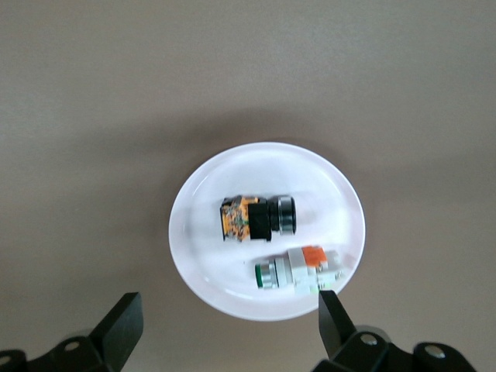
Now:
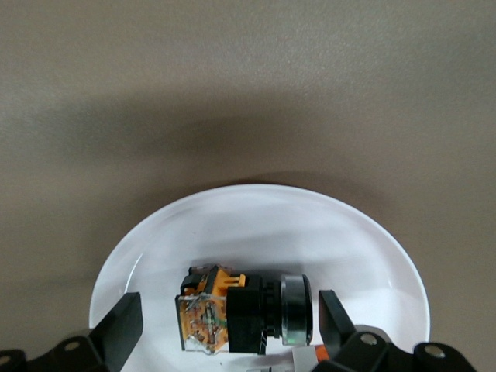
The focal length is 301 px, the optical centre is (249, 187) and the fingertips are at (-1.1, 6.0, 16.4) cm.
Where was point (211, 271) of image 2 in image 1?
[237, 198]
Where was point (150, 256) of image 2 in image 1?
[201, 192]
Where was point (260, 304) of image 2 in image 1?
[266, 211]
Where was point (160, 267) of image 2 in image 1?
[207, 198]
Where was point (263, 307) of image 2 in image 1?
[268, 213]
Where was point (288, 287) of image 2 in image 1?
[282, 203]
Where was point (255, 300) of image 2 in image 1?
[264, 209]
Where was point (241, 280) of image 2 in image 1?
[255, 199]
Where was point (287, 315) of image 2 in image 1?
[282, 216]
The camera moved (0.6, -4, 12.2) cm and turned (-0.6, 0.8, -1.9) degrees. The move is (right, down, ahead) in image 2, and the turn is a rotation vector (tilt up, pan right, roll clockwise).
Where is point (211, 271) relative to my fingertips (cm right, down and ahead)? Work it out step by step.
In image 1: (237, 198)
Lens distortion: small
With the camera's turn undone = (237, 198) rotated by (0.6, -0.8, 1.9) degrees = (232, 194)
Shift in y = 194 - 271 = -77 px
Pixels from centre = 194 - 187 = 7 px
Depth = (focal length · move down - pixels from centre · move ahead) / shift = (301 · (-4) - 7 · 12.2) / (-77) = (-1204 - 85.4) / (-77) = -1289.4 / (-77) = 16.7 cm
Right of the camera = (x - centre x) · depth / focal length = (211 - 249) · 16.7 / 301 = -2.1 cm
Down from the camera = (y - centre y) · depth / focal length = (271 - 187) · 16.7 / 301 = 4.7 cm
Offset = (right, down, depth) - fingertips = (-2.1, 4.7, 16.7) - (-1.1, 6.0, 16.4) = (-1.0, -1.3, 0.3) cm
Would the fingertips close on that exact spot? maybe
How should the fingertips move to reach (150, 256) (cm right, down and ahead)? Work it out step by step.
In image 1: (201, 192)
Lens distortion: small
With the camera's turn undone = (201, 192) rotated by (0.6, -0.8, 1.9) degrees = (197, 187)
Shift in y = 187 - 256 = -69 px
Pixels from centre = 187 - 187 = 0 px
Depth = (focal length · move down - pixels from centre · move ahead) / shift = (301 · (-4) - 0 · 12.2) / (-69) = (-1204 - 0) / (-69) = -1204 / (-69) = 17.4 cm
Right of the camera = (x - centre x) · depth / focal length = (150 - 249) · 17.4 / 301 = -5.7 cm
Down from the camera = (y - centre y) · depth / focal length = (256 - 187) · 17.4 / 301 = 4.0 cm
Offset = (right, down, depth) - fingertips = (-5.7, 4.0, 17.4) - (-1.1, 6.0, 16.4) = (-4.6, -2.0, 1.0) cm
Would the fingertips close on that exact spot? no
